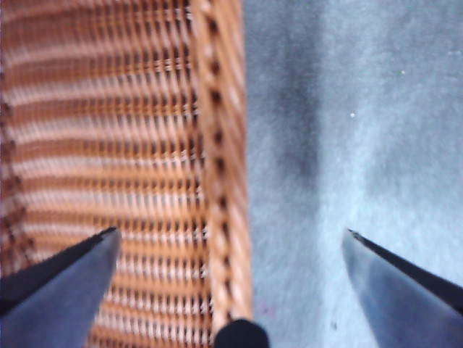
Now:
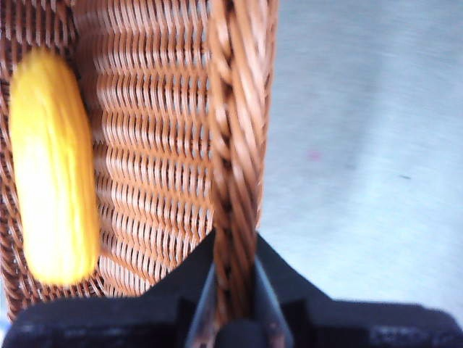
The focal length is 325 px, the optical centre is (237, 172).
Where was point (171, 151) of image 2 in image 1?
out of view
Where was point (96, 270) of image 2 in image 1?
out of view
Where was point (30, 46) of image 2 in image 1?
out of view
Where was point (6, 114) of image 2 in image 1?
out of view
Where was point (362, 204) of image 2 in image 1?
out of view
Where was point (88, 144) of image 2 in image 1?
out of view
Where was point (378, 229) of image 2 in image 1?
out of view
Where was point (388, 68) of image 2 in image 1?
[374, 139]
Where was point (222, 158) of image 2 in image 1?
moved
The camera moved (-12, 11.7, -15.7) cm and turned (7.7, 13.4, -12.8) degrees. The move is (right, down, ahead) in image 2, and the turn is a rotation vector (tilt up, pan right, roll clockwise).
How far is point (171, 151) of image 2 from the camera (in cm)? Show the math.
Match in image 1: out of view, so can't triangulate
Depth: about 18.9 cm
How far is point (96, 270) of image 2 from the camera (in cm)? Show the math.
Match in image 1: out of view, so can't triangulate
Depth: about 23.5 cm
